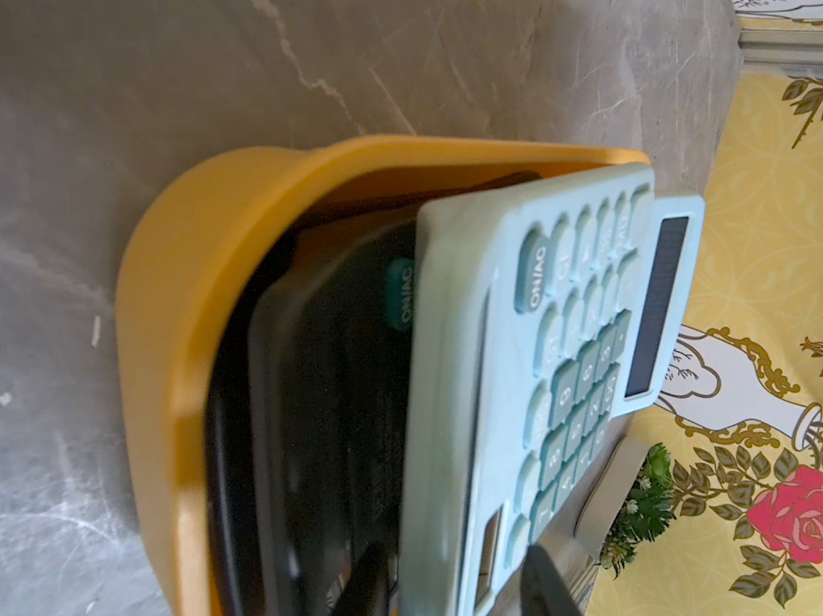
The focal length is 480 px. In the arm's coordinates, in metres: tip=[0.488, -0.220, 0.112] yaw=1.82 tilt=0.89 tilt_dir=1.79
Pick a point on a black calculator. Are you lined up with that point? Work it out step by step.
Black calculator: at (337, 402)
Where the gripper would land, going straight down: (449, 572)
Offset right in the picture ~ -0.001 m
Offset up in the picture ~ 0.026 m
Picture right, in the arm's axes = (cos(yaw), sin(yaw)) = (cos(1.82), sin(1.82)) = (-0.247, 0.969)
Picture up, in the arm's axes = (-sin(yaw), cos(yaw)) = (-0.969, -0.247)
Move = offset right * picture right + offset up * picture up = -0.001 * (-0.247, 0.969) + 0.026 * (-0.969, -0.247) = (-0.025, -0.007) m
Goal = tip + move = (0.488, -0.220) + (-0.025, -0.007) = (0.463, -0.227) m
Distance to move = sqrt((-0.025)**2 + (-0.007)**2) = 0.026 m
Lined up (within 0.02 m)? 0.026 >= 0.02, so no
